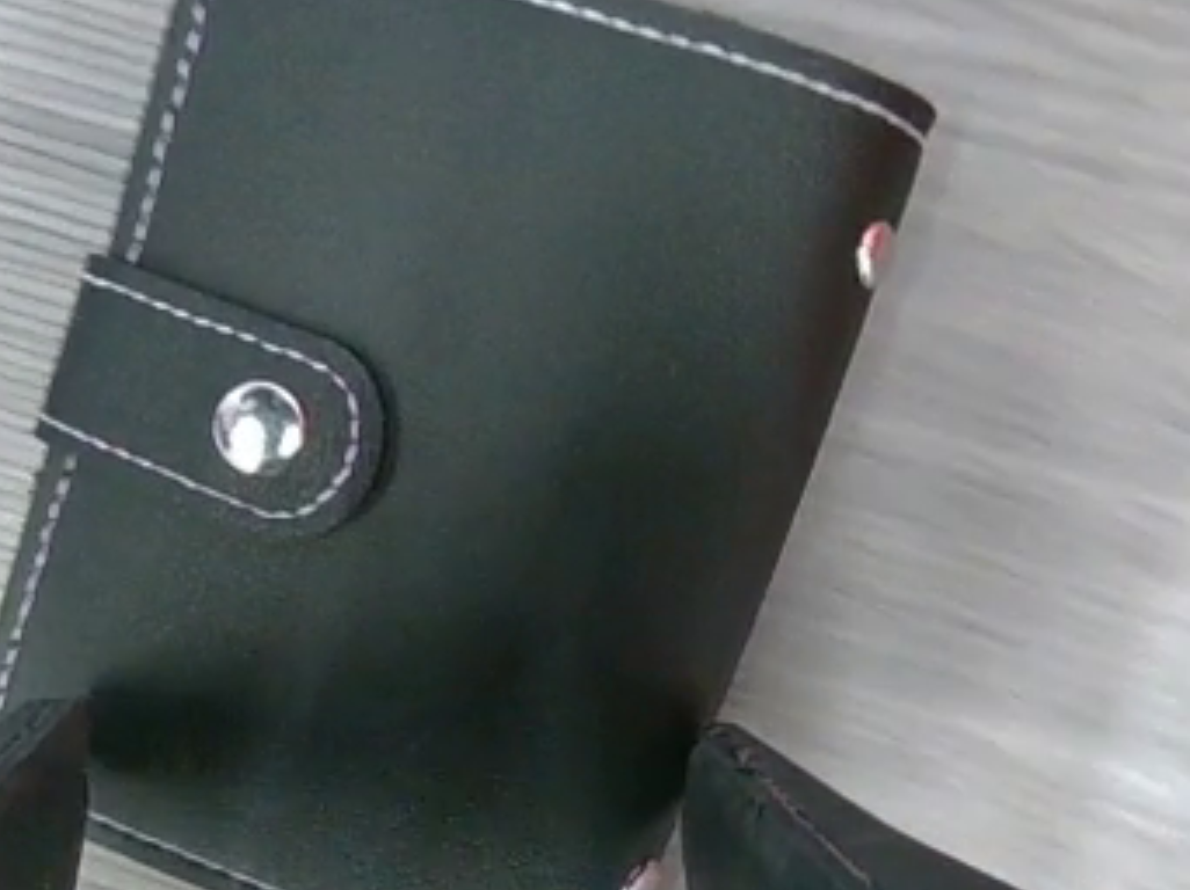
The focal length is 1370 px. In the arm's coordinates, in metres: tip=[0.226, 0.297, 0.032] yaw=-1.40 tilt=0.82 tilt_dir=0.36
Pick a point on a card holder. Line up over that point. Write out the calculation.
Card holder: at (454, 359)
Spot straight below the gripper: (376, 750)
Error right in the image ~ 0.008 m
Error up in the image ~ 0.042 m
Image right, in the arm's axes = (cos(yaw), sin(yaw)) = (cos(-1.40), sin(-1.40)) = (0.170, -0.985)
Image up, in the arm's axes = (-sin(yaw), cos(yaw)) = (0.985, 0.170)
Move = error right * image right + error up * image up = 0.008 * (0.170, -0.985) + 0.042 * (0.985, 0.170) = (0.043, -0.001) m
Target = tip + move = (0.226, 0.297) + (0.043, -0.001) = (0.269, 0.296) m
Length of the move = sqrt(0.043**2 + (-0.001)**2) = 0.043 m
Lined up before moving (within 0.02 m)? 0.043 >= 0.02, so no
